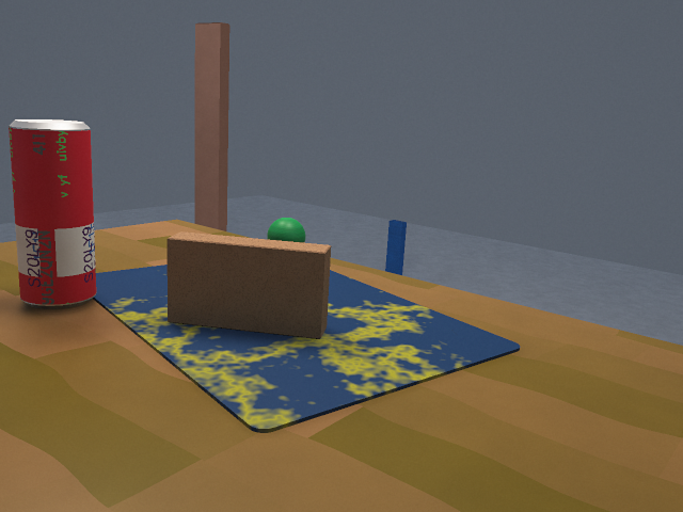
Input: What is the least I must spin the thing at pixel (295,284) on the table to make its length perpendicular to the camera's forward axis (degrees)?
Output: 9
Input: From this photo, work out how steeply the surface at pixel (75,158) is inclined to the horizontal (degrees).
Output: 90
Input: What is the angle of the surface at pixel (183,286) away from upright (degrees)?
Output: 0
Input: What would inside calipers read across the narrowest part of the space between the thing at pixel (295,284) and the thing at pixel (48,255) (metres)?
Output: 0.07
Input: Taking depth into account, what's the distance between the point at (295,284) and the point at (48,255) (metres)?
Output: 0.18
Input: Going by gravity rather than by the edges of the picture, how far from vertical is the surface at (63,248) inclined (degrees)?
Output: 0
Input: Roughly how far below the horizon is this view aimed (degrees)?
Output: 14
